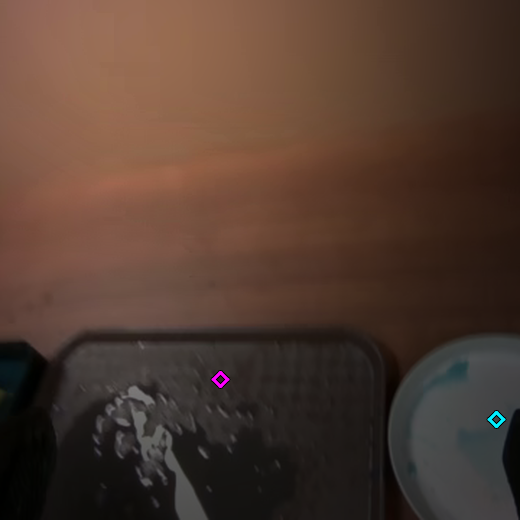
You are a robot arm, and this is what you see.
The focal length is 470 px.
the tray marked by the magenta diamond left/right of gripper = left
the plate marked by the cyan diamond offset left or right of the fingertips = 7.2 inches to the right
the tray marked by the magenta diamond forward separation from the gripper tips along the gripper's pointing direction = 13.0 inches
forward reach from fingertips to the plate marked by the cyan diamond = 9.3 inches
